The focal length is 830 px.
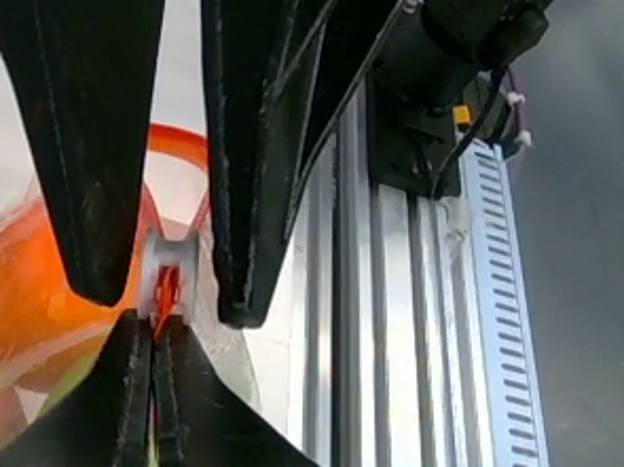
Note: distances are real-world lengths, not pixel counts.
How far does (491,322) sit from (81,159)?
476 mm

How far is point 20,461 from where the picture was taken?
0.078 m

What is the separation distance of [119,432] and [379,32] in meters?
0.085

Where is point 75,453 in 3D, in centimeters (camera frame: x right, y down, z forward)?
(-2.4, 2.2, 8.1)

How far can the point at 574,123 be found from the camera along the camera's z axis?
0.728 m

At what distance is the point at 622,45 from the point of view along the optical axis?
832 mm

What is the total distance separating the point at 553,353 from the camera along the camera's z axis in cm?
57.7

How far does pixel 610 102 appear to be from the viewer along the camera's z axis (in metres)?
0.770

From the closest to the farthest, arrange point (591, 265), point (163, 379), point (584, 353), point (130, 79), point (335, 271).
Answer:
point (163, 379), point (130, 79), point (335, 271), point (584, 353), point (591, 265)

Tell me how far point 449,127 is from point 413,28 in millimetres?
77

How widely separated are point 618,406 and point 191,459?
0.549 meters

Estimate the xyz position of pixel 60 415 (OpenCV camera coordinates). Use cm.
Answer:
(-2.9, 2.1, 9.3)

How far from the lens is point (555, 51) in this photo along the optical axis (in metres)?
0.773

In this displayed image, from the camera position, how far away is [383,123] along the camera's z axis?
60.2 cm

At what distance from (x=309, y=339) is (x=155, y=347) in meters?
0.372

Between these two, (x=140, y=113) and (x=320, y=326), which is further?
(x=320, y=326)

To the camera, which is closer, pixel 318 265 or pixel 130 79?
pixel 130 79

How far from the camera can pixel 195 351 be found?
12.2 centimetres

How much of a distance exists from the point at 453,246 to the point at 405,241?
40mm

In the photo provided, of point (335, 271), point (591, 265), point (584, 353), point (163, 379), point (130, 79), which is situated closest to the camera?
point (163, 379)

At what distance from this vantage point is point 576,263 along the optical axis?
0.637m

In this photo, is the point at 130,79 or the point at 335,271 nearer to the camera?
the point at 130,79

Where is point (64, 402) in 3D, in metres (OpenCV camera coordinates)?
(-0.030, 0.021, 0.097)
